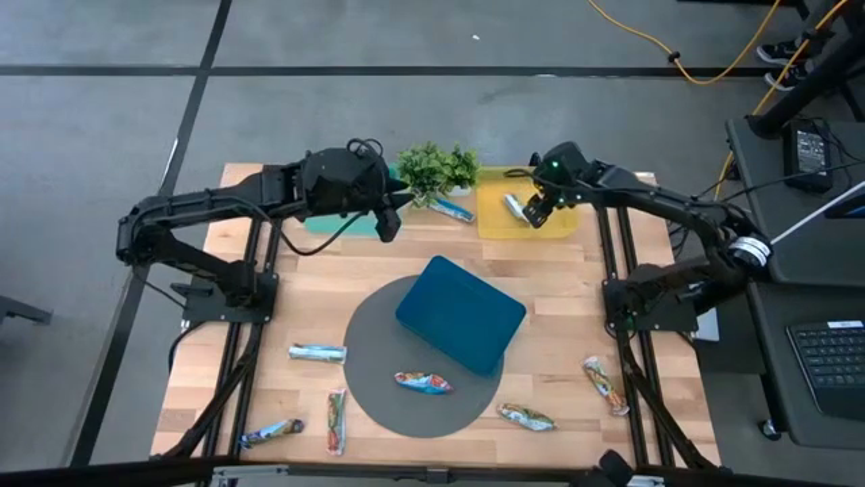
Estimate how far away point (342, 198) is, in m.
0.71
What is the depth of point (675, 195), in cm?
73.6
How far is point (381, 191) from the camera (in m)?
0.81
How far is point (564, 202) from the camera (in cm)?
93.5
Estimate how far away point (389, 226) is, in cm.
70.8
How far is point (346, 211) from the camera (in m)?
0.73
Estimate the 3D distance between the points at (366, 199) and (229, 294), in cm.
41.1
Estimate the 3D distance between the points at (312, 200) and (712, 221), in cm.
63.4
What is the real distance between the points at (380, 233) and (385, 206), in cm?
4.7
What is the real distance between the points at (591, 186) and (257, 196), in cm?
59.3
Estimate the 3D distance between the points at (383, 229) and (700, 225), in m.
0.52
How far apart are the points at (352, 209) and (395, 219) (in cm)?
8.0
